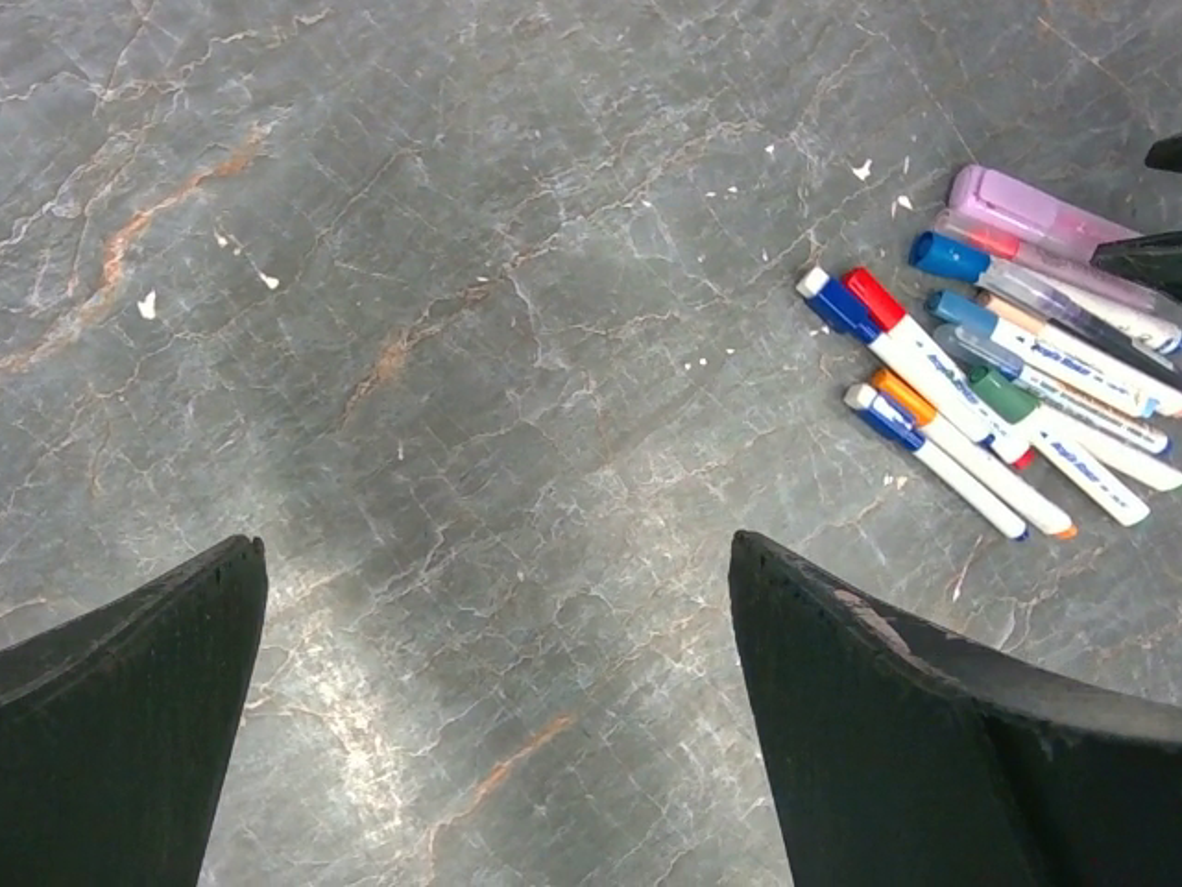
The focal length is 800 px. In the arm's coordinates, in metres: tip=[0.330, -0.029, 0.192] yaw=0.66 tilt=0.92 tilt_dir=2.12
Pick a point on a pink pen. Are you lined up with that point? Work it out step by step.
Pink pen: at (983, 235)
Where the gripper would land if it went straight down: (436, 504)
Error right in the image ≈ 0.249 m
Error up in the image ≈ 0.119 m
Image right, in the arm's axes = (cos(yaw), sin(yaw)) = (cos(0.66), sin(0.66)) = (0.790, 0.613)
Image up, in the arm's axes = (-sin(yaw), cos(yaw)) = (-0.613, 0.790)
Move = error right × image right + error up × image up = 0.249 × (0.790, 0.613) + 0.119 × (-0.613, 0.790) = (0.124, 0.247) m
Goal = tip + move = (0.330, -0.029) + (0.124, 0.247) = (0.454, 0.218) m
Distance to move = √(0.124² + 0.247²) = 0.276 m
Lined up (within 0.02 m)? 0.276 ≥ 0.02, so no
